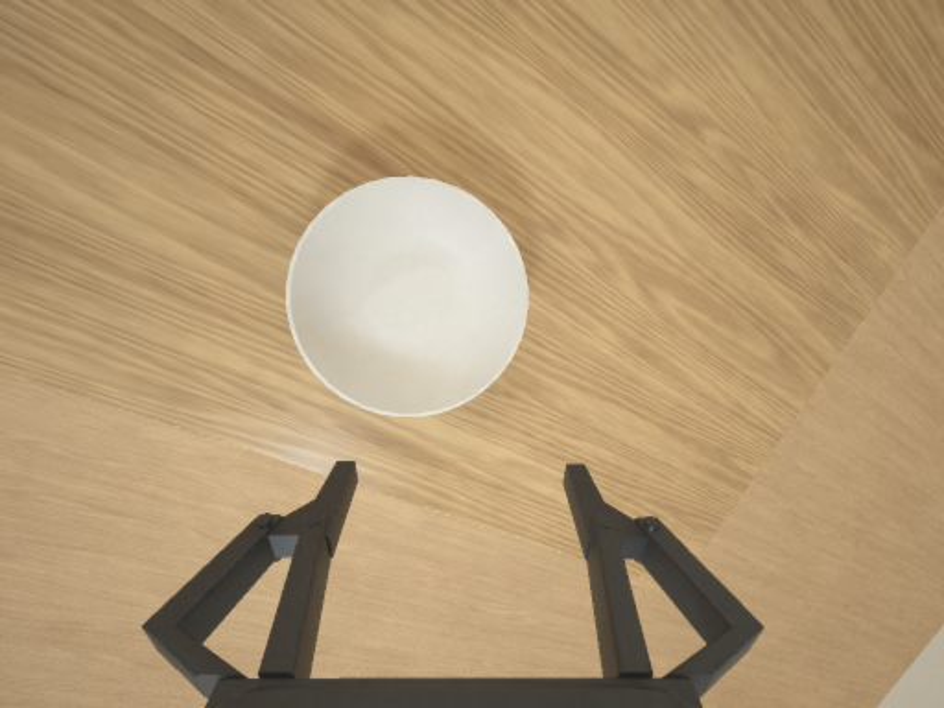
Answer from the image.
[request] What is the point at 607,118's position relative to the fingertips, in the tool frame in inches? Just the number. Use signs: + is right and up and forward.
[reply] 5.0, 5.3, 11.4
[request] To grab the bowl at pixel 406,295, do I steer left or right?
[reply] left
[request] Along the approach direction, how far must the gripper still advance to reach the bowl at pixel 406,295 in inches? Just the number.
[reply] 8.4
[request] how far sideways is the point at 283,351 from the tool tip
Answer in inches. Just the number. Positive means right.
[reply] -6.1
[request] By how much should the gripper move forward to bring its tips level with the point at 463,329 in inches? Just the number.
[reply] 8.5
